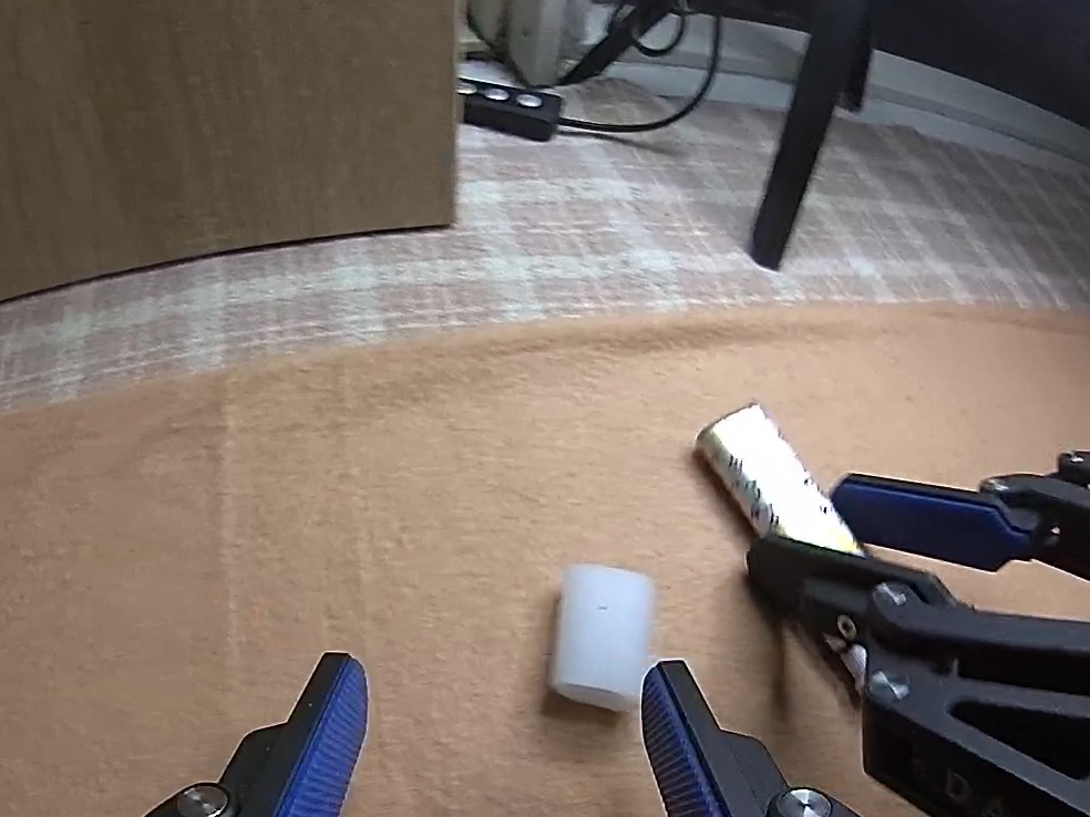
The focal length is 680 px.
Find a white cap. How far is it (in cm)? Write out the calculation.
Pixel: (608, 608)
Opposite edges: (595, 704), (614, 568)
Size in pixels = sqrt((614 - 595)**2 + (704 - 568)**2) = 137 px
Real size ~ 3.0 cm
Distance from the camera = focal length * real size / size in pixels = 680 * 3.0 / 137 = 14.9 cm
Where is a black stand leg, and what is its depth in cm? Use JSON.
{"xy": [835, 63], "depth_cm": 18.5}
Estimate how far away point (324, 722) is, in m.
0.096
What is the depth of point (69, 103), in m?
0.146
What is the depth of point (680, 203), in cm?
23.7
